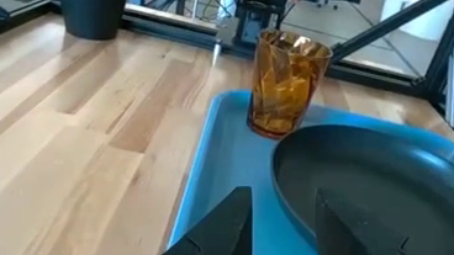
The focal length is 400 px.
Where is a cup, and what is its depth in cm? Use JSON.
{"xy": [291, 58], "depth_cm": 44.7}
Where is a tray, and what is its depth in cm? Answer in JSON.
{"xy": [231, 164], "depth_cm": 42.7}
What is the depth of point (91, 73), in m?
0.55
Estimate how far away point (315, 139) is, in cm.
46.2
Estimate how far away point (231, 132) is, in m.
0.49
